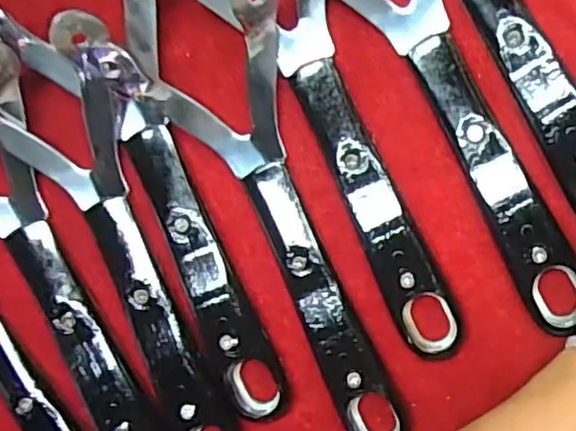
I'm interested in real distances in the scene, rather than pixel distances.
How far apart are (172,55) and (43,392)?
0.177m

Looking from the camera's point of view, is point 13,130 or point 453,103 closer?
point 453,103

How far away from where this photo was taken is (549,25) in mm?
281

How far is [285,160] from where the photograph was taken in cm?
30.8

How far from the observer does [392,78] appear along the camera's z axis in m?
0.298

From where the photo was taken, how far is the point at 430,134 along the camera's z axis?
295 mm

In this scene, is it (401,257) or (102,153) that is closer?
(401,257)

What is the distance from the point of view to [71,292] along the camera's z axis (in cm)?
33.1

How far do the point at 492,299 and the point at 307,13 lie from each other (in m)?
0.159

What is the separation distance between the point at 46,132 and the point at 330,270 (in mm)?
150

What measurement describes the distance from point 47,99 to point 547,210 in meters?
0.239

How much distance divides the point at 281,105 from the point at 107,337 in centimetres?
14.1

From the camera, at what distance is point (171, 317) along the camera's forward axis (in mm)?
319

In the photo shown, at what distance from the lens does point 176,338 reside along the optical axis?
1.043 ft

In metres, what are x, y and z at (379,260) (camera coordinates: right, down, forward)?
(0.042, 0.021, 0.291)

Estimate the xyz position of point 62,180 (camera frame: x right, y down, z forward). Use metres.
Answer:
(-0.106, -0.016, 0.333)

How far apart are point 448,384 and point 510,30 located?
0.167m

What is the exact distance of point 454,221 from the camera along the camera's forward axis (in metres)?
0.295

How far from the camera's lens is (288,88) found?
1.018ft

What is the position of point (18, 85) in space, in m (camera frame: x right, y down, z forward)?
(-0.120, -0.058, 0.322)

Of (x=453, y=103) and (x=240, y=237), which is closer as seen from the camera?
(x=453, y=103)
